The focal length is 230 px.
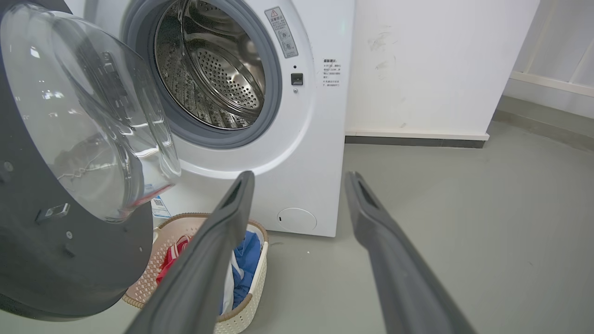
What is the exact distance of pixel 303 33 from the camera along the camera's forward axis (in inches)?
15.22

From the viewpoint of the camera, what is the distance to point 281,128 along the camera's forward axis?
0.509 m

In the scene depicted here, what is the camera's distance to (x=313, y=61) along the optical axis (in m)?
0.408

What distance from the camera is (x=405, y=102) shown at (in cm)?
99.6

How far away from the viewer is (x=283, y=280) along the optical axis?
61.7 centimetres

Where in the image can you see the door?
[69, 139]

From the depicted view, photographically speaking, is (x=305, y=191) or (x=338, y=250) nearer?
(x=305, y=191)

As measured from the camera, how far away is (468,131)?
1029mm

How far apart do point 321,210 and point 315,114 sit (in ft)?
0.912

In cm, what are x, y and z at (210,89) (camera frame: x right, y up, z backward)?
(-33.1, 29.7, -89.9)

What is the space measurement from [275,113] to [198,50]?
0.537 meters

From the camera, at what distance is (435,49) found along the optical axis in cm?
86.5

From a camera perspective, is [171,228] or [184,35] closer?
[171,228]

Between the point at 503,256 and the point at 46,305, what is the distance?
936mm

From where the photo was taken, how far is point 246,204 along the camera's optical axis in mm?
98

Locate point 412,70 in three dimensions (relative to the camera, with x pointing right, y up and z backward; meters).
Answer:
(0.478, 0.382, -0.919)

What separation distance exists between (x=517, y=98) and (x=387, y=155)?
3.171 ft

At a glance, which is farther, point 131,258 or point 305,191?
point 305,191
